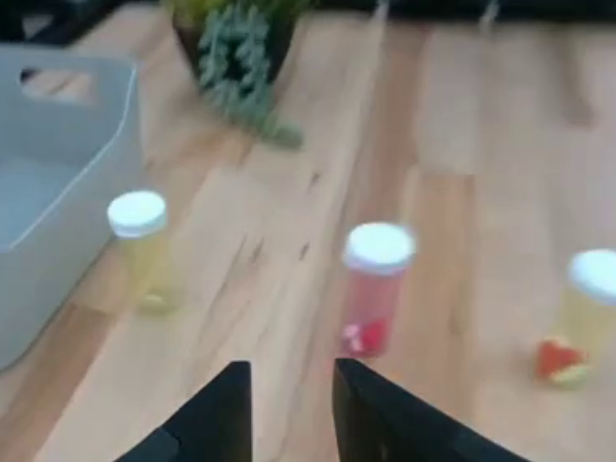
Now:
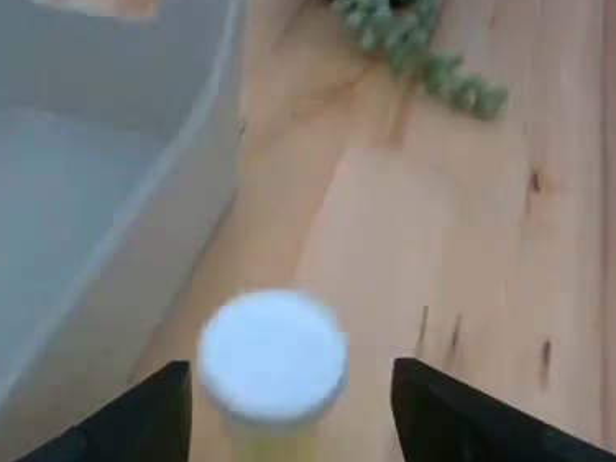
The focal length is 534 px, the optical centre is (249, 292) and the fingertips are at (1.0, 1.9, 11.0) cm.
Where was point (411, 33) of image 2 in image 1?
[251, 107]
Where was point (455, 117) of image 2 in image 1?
[276, 149]
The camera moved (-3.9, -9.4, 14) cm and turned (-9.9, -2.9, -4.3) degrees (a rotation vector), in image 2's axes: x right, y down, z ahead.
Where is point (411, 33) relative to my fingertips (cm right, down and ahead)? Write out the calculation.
Match in image 1: (251, 107)
Lens distortion: small
Corrected for the turn = (251, 107) rotated by (9.9, 2.9, 4.3) degrees = (298, -3)
Disparity in x = 298 − 411 = -113 px
Pixels from centre = 298 − 249 = 49 px
Depth = (focal length × move right − pixels from centre × move ahead) ÷ disparity = (534 × (-3.9) − 49 × 14) ÷ (-113) = (-2082.6 − 686) ÷ (-113) = -2768.6 ÷ (-113) = 24.5 cm
Right of the camera = (x − centre x) × depth ÷ focal length = (411 − 249) × 24.5 ÷ 534 = 7.4 cm
Down from the camera = (y − centre y) × depth ÷ focal length = (33 − 292) × 24.5 ÷ 534 = -11.9 cm
Offset = (right, down, depth) − fingertips = (7.4, -11.9, 24.5) − (1.0, 1.9, 11.0) = (6.4, -13.8, 13.5) cm
Is that point where the fingertips would close? no
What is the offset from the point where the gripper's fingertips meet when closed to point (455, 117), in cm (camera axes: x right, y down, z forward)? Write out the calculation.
Match in image 1: (276, 149)
Lens distortion: small
Corrected for the turn = (276, 149) rotated by (9.9, 2.9, 4.3) degrees = (321, 47)
Disparity in x = 321 − 455 = -134 px
Pixels from centre = 321 − 249 = 72 px
Depth = (focal length × move right − pixels from centre × move ahead) ÷ disparity = (534 × (-3.9) − 72 × 14) ÷ (-134) = (-2082.6 − 1008) ÷ (-134) = -3090.6 ÷ (-134) = 23.1 cm
Right of the camera = (x − centre x) × depth ÷ focal length = (455 − 249) × 23.1 ÷ 534 = 8.9 cm
Down from the camera = (y − centre y) × depth ÷ focal length = (117 − 292) × 23.1 ÷ 534 = -7.6 cm
Offset = (right, down, depth) − fingertips = (8.9, -7.6, 23.1) − (1.0, 1.9, 11.0) = (7.9, -9.5, 12.1) cm
Is that point where the fingertips would close? no
